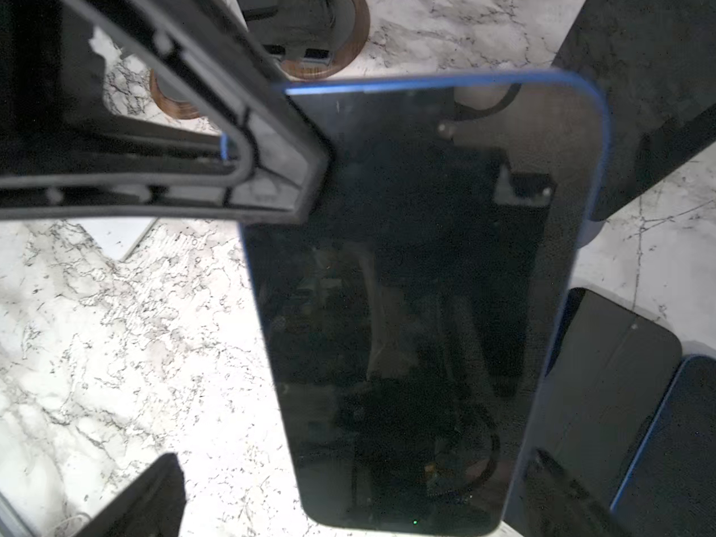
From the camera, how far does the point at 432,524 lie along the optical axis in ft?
0.432

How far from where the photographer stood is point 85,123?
88 millimetres

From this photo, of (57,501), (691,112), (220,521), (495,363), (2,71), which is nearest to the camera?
(2,71)

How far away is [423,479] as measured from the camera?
0.389ft

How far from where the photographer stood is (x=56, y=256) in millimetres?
353

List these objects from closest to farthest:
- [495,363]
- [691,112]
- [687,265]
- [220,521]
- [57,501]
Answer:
[495,363]
[691,112]
[687,265]
[220,521]
[57,501]

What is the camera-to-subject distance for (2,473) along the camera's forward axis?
1.058 ft

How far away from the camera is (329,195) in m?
0.077

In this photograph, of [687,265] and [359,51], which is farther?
[359,51]

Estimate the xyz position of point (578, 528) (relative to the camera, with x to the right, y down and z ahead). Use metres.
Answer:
(0.042, 0.046, 0.075)

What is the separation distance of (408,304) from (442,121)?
38 mm

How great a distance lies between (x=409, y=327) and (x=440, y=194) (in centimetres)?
3.1

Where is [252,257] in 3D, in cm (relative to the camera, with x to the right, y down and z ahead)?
(-2.4, -0.3, 8.6)

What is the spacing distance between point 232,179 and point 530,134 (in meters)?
0.053

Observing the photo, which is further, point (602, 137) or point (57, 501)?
point (57, 501)

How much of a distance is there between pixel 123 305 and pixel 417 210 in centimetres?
33.7

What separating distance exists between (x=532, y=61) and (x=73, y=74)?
12.40 inches

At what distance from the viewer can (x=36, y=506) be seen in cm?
31.1

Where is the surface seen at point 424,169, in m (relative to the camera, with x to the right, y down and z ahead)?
(0.012, -0.018, 0.071)

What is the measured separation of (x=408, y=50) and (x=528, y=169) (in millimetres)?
297

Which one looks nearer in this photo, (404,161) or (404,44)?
(404,161)

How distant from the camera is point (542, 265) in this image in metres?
0.078

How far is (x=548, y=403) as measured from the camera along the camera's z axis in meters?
0.246
